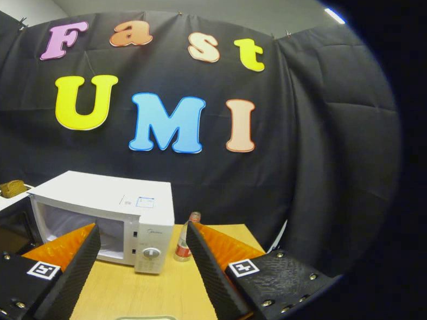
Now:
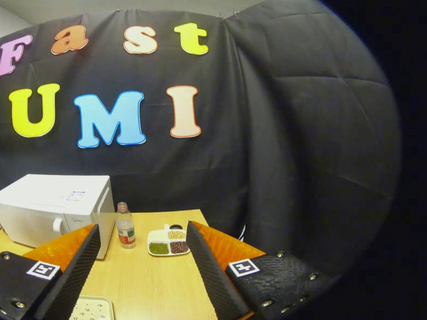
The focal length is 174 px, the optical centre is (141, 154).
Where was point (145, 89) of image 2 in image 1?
[207, 98]
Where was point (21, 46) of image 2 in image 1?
[75, 32]
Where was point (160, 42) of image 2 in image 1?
[221, 53]
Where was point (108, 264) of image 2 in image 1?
[164, 279]
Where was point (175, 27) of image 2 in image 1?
[235, 41]
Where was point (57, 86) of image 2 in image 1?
[115, 79]
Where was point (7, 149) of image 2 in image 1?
[42, 140]
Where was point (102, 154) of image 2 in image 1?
[154, 159]
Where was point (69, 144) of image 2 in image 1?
[118, 143]
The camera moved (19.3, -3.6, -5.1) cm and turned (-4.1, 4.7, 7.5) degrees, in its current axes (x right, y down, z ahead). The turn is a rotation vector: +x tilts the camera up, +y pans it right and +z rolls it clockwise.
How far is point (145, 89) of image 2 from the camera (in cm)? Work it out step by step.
In image 1: (207, 98)
Lens distortion: too large to triangulate
Depth ≈ 79.8 cm
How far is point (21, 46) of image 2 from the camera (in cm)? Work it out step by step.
In image 1: (75, 32)
Lens distortion: too large to triangulate
Depth ≈ 66.9 cm
